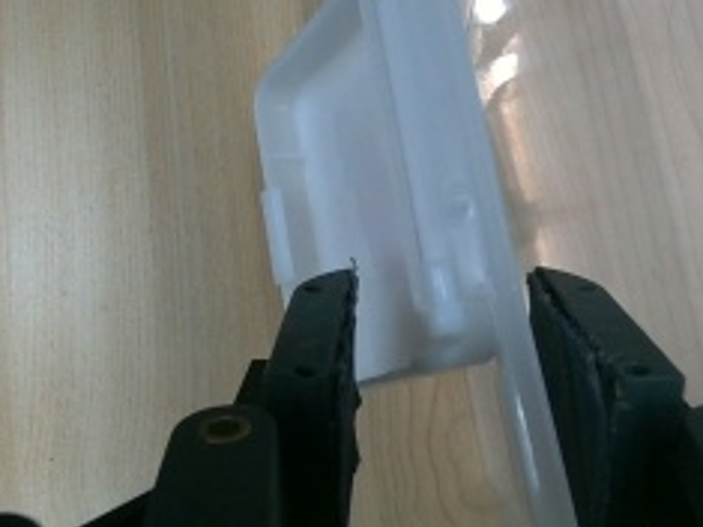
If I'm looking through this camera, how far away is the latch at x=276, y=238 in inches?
about 4.8 inches
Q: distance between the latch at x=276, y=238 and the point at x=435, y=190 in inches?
about 1.8 inches
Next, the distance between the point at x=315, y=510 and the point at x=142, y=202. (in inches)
about 5.4 inches
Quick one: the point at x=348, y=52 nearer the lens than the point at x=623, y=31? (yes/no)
yes
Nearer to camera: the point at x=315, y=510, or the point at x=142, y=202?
the point at x=315, y=510
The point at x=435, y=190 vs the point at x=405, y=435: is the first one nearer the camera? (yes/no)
yes
